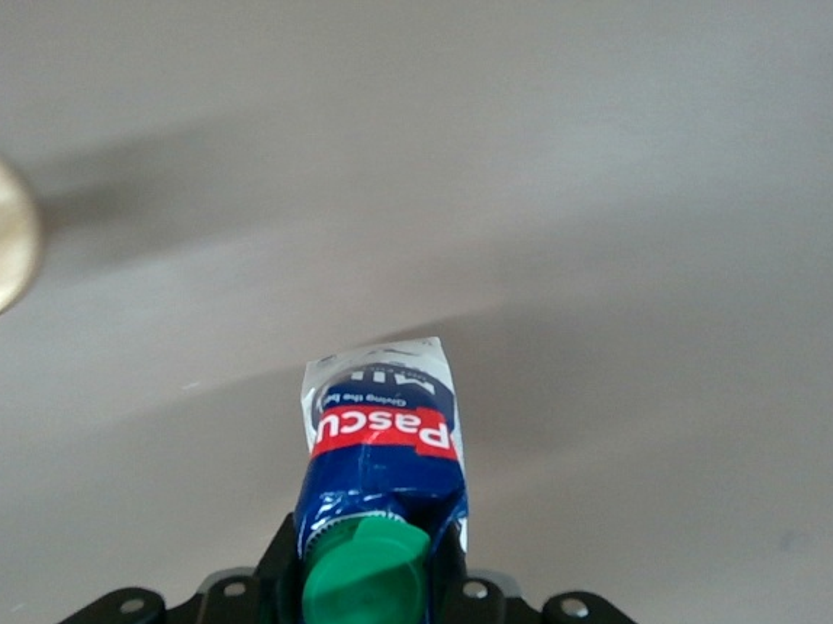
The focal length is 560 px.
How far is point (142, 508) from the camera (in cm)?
40.8
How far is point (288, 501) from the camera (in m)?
0.420
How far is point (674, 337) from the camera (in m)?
0.437
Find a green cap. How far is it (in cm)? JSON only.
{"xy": [364, 591], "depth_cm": 12.7}
